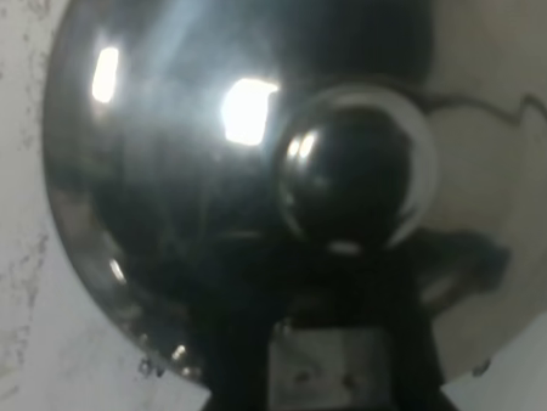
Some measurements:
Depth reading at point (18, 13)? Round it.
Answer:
9 in
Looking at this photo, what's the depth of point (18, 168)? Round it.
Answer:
9 in
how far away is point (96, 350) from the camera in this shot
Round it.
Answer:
10 in
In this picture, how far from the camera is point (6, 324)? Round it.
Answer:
10 in
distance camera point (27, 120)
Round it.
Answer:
9 in
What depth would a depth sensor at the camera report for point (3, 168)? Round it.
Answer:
9 in
